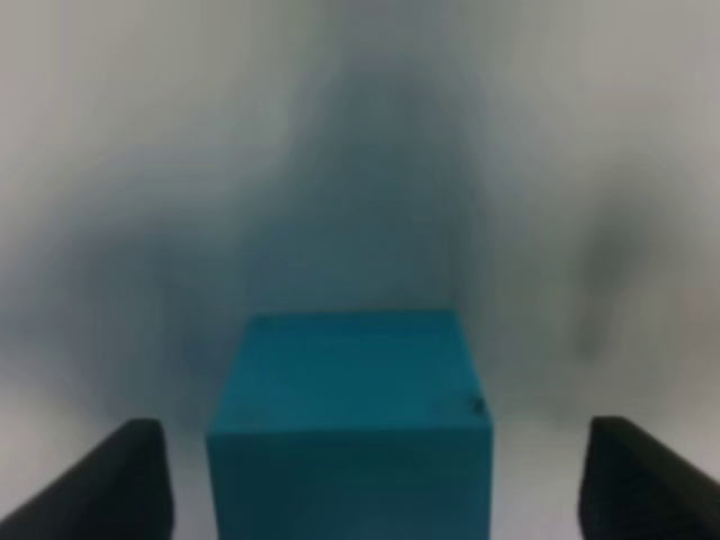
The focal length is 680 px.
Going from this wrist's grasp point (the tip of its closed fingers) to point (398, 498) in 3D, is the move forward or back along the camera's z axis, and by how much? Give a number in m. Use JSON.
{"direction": "back", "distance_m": 0.021}

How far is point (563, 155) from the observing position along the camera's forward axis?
0.124 m

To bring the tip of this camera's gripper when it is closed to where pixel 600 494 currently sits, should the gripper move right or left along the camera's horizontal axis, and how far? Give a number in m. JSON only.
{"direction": "right", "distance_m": 0.036}

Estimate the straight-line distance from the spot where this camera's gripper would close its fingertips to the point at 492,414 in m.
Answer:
0.031

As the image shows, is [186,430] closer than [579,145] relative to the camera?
No

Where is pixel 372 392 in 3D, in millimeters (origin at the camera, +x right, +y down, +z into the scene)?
(1, 19, 109)

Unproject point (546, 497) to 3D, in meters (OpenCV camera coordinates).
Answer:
(0.040, 0.049, 0.152)

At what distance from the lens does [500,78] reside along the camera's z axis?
12.0cm

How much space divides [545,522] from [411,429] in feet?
0.238

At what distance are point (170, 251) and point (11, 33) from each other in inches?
1.79

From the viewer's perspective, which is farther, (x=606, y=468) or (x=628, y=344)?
(x=628, y=344)

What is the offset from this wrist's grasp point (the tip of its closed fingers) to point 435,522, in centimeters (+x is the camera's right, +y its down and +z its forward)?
(0.7, 0.8, -1.9)

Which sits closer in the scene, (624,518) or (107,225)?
(624,518)

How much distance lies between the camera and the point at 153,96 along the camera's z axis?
12.1 centimetres

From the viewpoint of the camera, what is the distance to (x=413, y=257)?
132 mm

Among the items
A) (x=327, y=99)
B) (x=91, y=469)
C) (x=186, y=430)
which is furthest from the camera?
(x=186, y=430)

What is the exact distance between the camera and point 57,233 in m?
0.130

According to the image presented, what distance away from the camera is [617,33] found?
117mm

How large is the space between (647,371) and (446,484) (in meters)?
0.061

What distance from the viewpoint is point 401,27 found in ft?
0.383

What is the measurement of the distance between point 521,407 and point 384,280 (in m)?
0.041

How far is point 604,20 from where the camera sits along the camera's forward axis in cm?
11.6

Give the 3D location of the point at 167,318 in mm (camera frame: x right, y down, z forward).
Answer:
(-40, 9, 137)

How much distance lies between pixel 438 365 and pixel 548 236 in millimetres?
34

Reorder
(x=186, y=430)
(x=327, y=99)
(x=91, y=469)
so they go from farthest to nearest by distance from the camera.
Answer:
(x=186, y=430), (x=327, y=99), (x=91, y=469)

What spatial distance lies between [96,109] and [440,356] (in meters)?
0.075

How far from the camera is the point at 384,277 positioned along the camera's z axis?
0.437 ft
